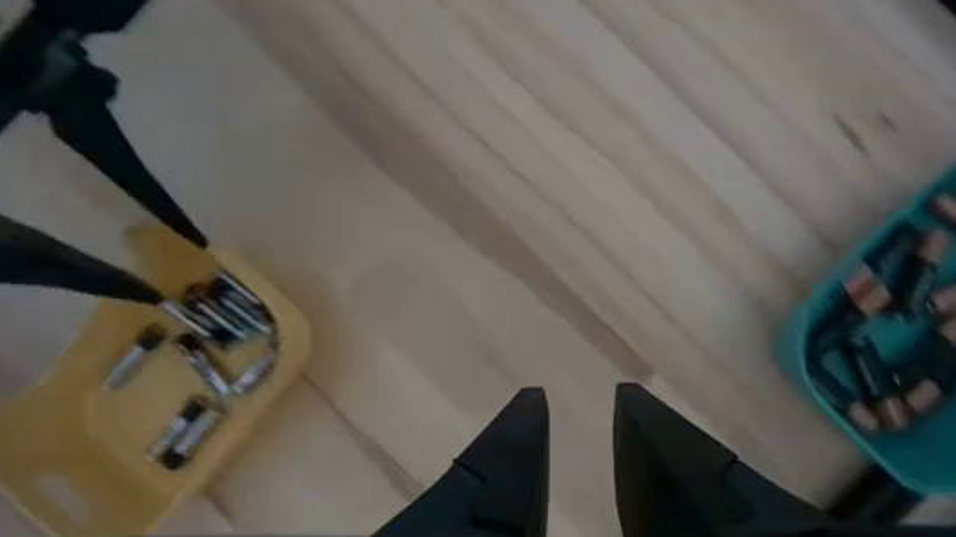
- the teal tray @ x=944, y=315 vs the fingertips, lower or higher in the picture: higher
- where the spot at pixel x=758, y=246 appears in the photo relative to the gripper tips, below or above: above
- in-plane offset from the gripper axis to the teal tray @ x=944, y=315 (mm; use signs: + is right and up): [+213, -55]
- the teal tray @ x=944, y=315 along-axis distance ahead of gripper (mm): 189
